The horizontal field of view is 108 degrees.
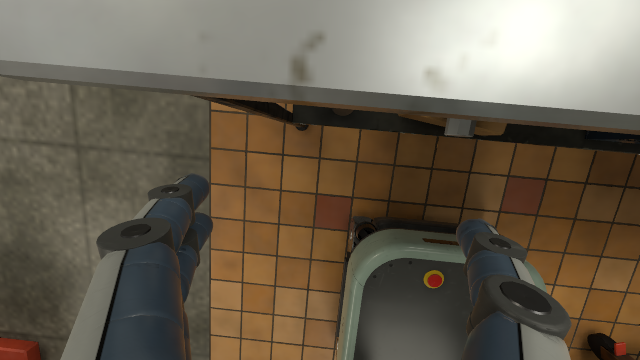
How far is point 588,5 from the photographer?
67 millimetres

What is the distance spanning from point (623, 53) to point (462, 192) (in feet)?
2.665

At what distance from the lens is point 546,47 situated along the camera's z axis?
70 millimetres

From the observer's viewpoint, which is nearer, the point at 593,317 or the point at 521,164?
the point at 521,164

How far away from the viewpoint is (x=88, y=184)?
831 millimetres

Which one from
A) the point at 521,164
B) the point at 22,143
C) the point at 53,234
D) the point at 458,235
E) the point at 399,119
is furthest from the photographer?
the point at 53,234

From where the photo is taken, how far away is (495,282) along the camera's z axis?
0.074 meters

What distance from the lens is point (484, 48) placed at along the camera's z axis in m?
0.071

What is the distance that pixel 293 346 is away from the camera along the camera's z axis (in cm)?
91.9

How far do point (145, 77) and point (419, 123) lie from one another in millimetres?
490

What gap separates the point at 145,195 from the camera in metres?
0.830

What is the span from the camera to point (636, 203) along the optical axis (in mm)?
762

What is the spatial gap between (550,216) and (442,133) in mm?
639

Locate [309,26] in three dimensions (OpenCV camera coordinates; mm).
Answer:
(-3, -47, 71)

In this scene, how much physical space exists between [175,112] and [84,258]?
2.231 ft

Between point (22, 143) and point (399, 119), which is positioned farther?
point (22, 143)

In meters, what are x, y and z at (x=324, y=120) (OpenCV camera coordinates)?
(0.009, -0.125, 0.489)

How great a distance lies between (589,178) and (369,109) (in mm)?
1084

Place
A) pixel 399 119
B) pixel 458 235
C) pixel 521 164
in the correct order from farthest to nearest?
pixel 521 164 → pixel 399 119 → pixel 458 235

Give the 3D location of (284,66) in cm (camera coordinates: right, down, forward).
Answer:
(-1.1, -3.6, 7.4)

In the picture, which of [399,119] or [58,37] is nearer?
[58,37]

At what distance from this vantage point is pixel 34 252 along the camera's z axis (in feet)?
2.925

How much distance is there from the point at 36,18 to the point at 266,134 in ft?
2.326
